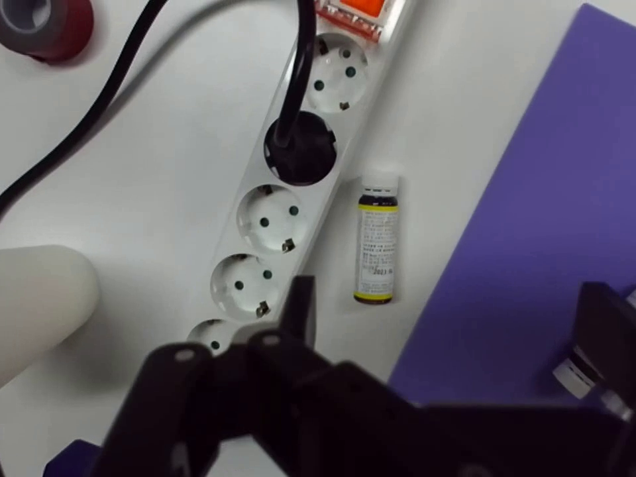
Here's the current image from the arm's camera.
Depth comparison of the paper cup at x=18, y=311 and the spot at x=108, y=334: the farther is the spot at x=108, y=334.
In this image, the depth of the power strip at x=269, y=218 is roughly twelve inches.
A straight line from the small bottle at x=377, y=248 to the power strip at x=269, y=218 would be three inches long.
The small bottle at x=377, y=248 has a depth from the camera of eleven inches.
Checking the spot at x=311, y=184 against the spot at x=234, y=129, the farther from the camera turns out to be the spot at x=234, y=129.
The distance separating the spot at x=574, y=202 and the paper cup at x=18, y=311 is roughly twelve inches.
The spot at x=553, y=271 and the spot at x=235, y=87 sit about nine inches from each other.
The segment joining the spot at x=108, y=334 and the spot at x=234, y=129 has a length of seven inches.
